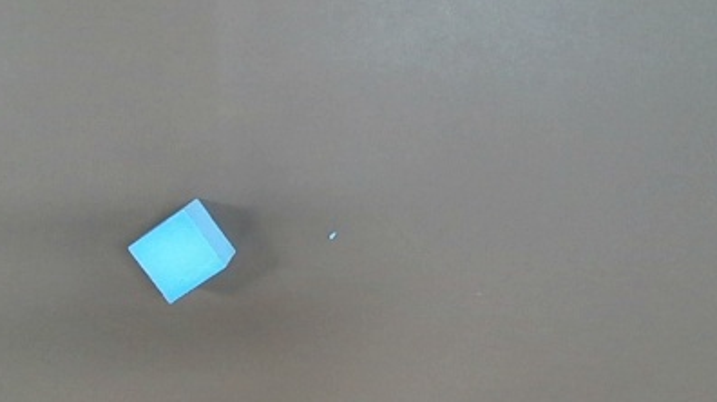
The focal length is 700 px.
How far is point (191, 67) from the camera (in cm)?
61.7
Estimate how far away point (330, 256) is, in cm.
64.5
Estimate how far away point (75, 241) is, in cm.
64.7
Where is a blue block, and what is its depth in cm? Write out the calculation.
Location: (187, 248)
Edge pixels: (149, 276), (217, 228)
Apparent size = √((217 − 149)² + (276 − 228)²) = 83 px
True size ≈ 7.0 cm
Distance from the camera = focal length × true size ÷ apparent size = 700 × 7.0 ÷ 83 = 59.0 cm
